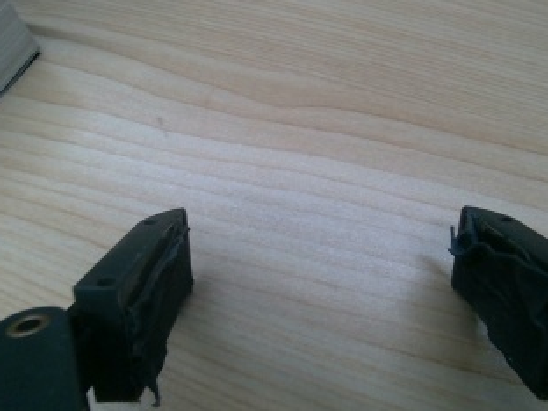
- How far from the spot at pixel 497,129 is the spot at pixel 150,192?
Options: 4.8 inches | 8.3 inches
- 4.8 inches
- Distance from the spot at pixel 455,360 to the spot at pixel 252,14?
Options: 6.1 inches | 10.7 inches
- 6.1 inches
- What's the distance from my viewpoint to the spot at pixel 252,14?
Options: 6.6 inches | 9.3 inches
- 6.6 inches
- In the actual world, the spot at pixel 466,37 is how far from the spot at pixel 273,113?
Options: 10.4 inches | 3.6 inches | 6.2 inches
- 3.6 inches
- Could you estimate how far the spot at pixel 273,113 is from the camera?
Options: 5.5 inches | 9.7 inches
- 5.5 inches
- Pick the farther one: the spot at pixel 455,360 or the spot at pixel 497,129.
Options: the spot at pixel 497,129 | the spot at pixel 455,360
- the spot at pixel 497,129
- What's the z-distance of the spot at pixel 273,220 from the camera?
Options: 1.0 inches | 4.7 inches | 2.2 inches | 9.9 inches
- 4.7 inches
